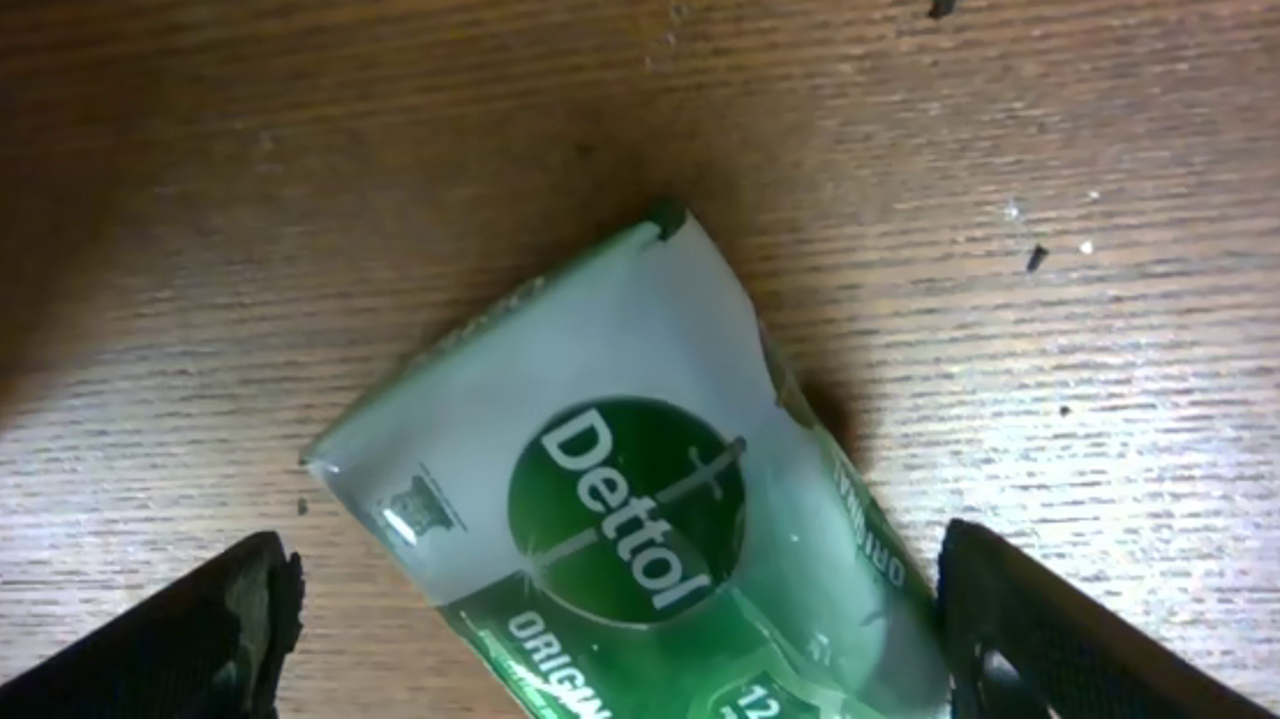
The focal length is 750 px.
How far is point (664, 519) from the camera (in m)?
0.082
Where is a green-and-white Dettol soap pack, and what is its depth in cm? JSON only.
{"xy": [590, 468], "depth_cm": 8.2}
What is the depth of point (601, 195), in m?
0.104
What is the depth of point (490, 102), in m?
0.102
